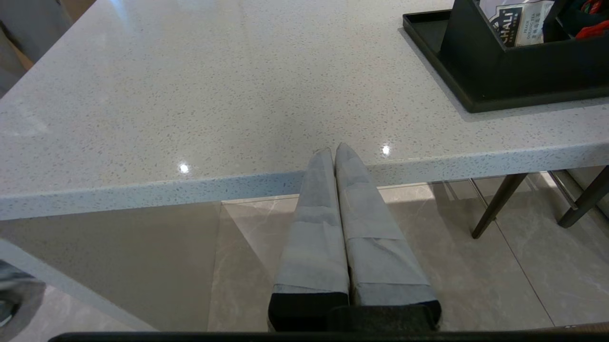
Looking at the surface at x=72, y=129 and the surface at x=311, y=52, what sits nearer the lens is the surface at x=72, y=129.
From the look of it, the surface at x=485, y=303 is 1059 millimetres from the camera.
From the viewpoint of this photo, the surface at x=547, y=201 is 1279 millimetres away.
